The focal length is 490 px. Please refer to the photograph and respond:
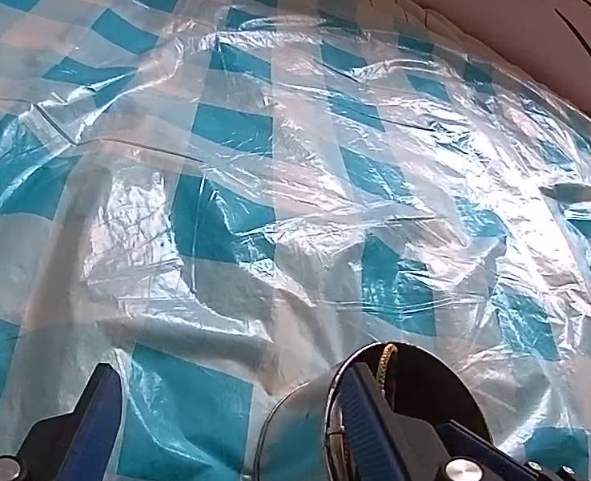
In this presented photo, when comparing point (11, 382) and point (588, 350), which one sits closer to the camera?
point (11, 382)

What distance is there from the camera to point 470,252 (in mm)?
352

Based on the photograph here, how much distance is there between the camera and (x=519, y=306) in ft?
1.084

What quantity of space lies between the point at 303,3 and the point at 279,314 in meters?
0.506

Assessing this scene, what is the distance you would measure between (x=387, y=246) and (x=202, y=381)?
0.159m

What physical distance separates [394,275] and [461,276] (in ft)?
0.210

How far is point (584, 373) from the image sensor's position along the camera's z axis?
299 millimetres

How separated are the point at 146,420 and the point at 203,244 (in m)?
0.096

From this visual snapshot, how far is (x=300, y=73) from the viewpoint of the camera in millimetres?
453

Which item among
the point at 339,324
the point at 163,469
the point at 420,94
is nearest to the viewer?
the point at 163,469

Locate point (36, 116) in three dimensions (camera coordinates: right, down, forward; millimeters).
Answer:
(-142, -70, 241)

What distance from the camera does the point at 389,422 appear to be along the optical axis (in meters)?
0.095

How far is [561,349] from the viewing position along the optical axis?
31.0 centimetres

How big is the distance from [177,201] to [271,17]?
36.3cm

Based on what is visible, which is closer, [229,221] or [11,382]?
[11,382]

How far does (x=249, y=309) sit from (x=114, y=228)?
73 millimetres

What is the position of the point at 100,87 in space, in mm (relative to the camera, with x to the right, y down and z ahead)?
(-127, -102, 298)

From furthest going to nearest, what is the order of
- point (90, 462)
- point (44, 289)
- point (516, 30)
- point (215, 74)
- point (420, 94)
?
point (516, 30) > point (420, 94) > point (215, 74) > point (44, 289) > point (90, 462)

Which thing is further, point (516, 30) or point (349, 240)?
point (516, 30)

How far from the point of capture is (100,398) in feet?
0.334

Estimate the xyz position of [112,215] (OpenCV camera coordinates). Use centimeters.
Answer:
(-8.6, -1.2, 22.2)

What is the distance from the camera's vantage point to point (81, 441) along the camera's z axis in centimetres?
8.5

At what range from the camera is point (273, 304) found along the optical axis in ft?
0.763
